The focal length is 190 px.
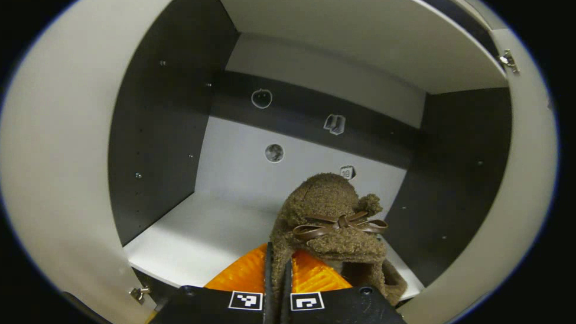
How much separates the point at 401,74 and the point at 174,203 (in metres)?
0.583

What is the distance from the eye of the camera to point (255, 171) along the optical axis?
1.338ft

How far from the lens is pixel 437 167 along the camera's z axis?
29.7cm

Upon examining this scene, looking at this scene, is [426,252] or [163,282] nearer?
[163,282]

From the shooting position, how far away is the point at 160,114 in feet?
0.698

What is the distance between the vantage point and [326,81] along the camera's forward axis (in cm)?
35.0

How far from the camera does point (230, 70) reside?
34.2 cm

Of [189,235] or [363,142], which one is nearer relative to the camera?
[189,235]

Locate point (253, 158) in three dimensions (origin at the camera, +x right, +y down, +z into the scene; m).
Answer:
(-0.073, -0.009, 0.399)

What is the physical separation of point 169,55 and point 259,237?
1.194ft

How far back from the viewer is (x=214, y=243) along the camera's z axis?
0.266 m

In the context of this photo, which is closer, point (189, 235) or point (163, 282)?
point (163, 282)

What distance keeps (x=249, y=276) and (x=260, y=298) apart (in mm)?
27

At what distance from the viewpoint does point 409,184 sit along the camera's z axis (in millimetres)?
378

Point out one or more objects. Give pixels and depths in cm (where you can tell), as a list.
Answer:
- white shelf [203,235]: 27.6 cm
- fuzzy brown shoe [329,220]

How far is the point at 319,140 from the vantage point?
388mm

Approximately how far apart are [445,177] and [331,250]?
1.040ft

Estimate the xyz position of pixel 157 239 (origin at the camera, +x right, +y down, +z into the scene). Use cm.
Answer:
(-20.0, 13.6, 21.6)
